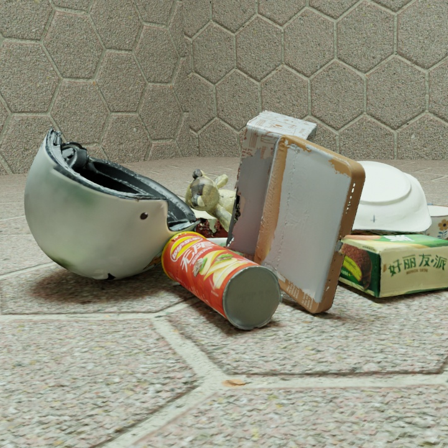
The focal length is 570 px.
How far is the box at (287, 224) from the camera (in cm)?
71.0
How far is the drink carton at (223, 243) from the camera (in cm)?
84.9
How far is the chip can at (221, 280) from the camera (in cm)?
67.9
